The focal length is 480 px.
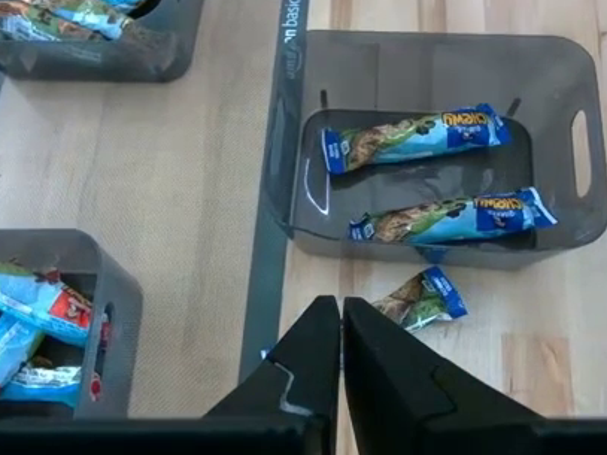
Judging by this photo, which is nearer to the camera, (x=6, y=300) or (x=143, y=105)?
(x=6, y=300)

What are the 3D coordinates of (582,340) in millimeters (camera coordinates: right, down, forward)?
(184, 75, 319)

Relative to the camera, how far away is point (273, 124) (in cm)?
35.9

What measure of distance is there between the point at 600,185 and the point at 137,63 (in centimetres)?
34.1

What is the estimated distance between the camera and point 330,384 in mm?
66

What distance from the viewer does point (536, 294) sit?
1.086 ft

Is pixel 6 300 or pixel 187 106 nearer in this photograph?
pixel 6 300

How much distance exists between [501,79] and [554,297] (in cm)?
15.4

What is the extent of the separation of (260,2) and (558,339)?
0.362 metres

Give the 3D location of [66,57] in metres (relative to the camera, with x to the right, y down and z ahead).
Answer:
(-0.194, -0.139, 0.391)

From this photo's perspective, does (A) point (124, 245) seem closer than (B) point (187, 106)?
Yes

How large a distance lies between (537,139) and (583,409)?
187 mm

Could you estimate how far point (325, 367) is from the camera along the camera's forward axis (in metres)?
0.071

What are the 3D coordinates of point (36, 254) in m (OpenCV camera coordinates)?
(-0.175, 0.018, 0.312)

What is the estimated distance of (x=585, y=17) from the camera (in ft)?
1.310

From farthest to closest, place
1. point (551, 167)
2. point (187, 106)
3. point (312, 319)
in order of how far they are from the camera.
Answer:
1. point (187, 106)
2. point (551, 167)
3. point (312, 319)

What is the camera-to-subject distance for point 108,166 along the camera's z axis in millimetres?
389

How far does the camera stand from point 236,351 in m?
0.334

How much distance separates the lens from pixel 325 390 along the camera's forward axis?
0.212 ft

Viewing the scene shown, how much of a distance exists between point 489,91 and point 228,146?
19.9 cm

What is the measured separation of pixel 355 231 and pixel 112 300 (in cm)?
16.5

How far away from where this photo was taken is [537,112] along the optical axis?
1.144 feet

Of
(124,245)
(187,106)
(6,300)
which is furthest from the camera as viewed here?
(187,106)
